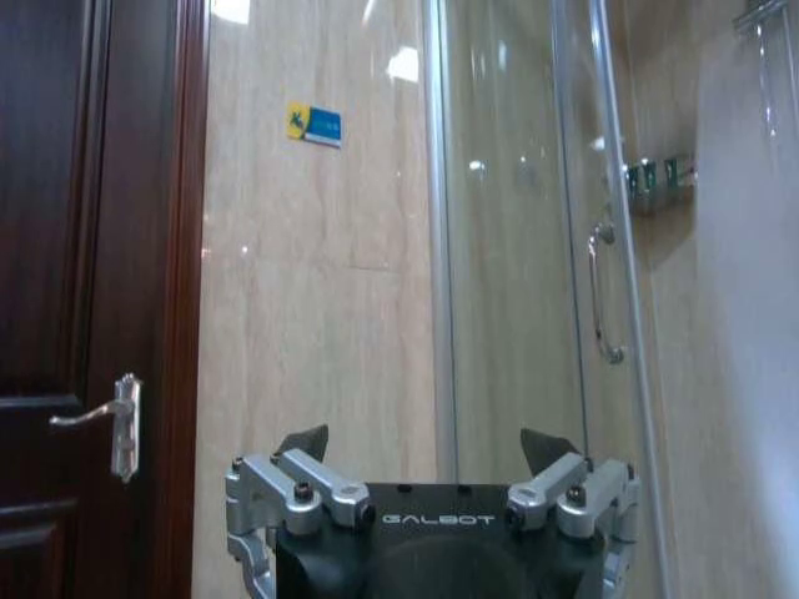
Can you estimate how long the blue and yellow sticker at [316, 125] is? 4.7 inches.
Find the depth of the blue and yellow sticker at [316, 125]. 35.5 inches.
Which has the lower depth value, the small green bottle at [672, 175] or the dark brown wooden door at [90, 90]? The dark brown wooden door.
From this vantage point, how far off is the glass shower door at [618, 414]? 23.0 inches.
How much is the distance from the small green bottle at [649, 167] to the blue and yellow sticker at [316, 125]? 42.6 inches.
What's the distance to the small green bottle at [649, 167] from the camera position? 51.9 inches.
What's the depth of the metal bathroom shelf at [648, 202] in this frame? 52.8 inches.
